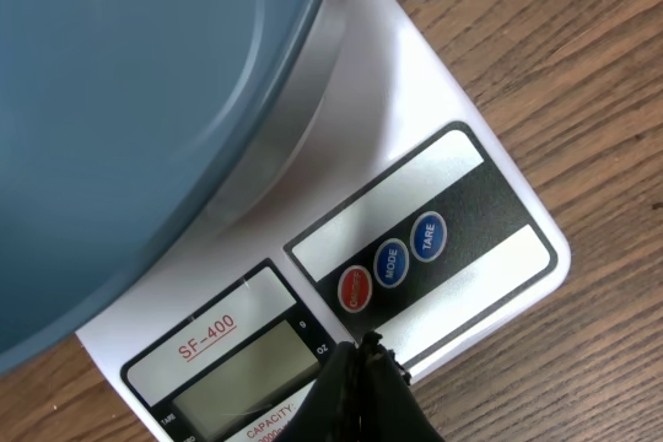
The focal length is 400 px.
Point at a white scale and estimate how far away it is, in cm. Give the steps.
Position in the image: (398, 241)
Edges: (118, 392), (485, 122)
Apparent size = sqrt((485 - 118)^2 + (392 - 122)^2) = 456 px
Physical size ≈ 15.2 cm
Depth = focal length * physical size / apparent size = 400 * 15.2 / 456 = 13.3 cm
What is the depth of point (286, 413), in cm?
13.4
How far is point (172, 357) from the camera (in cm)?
13.4
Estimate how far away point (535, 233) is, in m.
0.12
